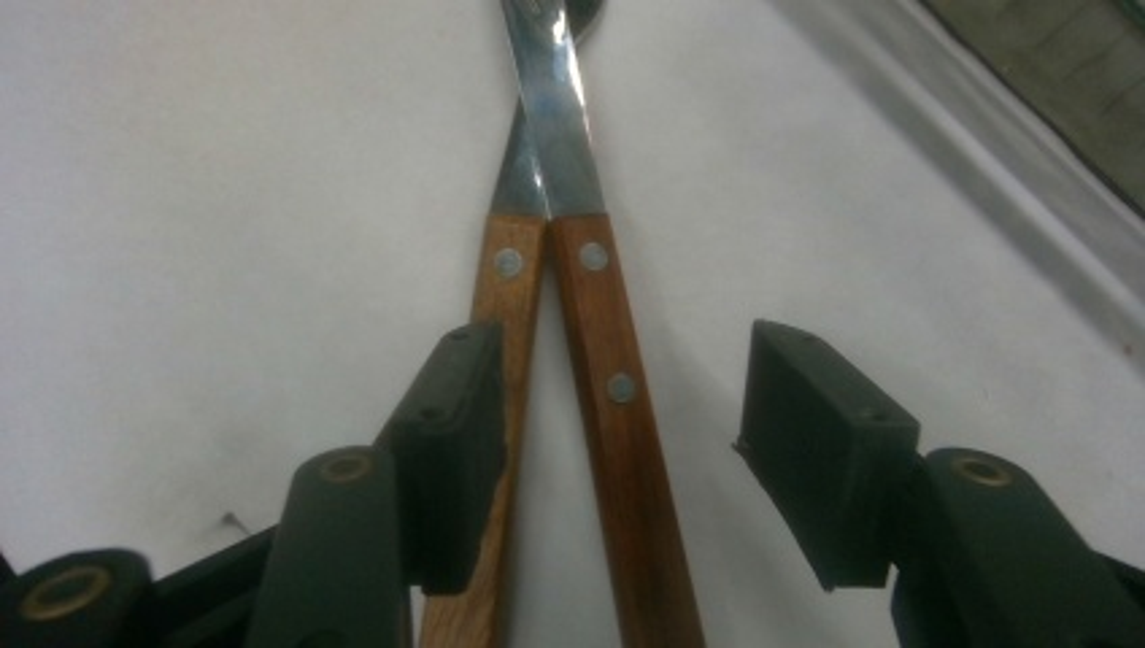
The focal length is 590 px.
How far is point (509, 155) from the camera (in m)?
0.133
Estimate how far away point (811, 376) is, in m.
0.080
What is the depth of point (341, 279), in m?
0.139
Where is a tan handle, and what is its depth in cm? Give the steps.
Position in the image: (657, 614)
Endpoints: (588, 440), (655, 427)
Size in pixels = sqrt((655 - 588)**2 + (440 - 427)**2) = 68 px
True size ~ 1.4 cm
Distance from the camera = focal length * true size / size in pixels = 590 * 1.4 / 68 = 12.1 cm
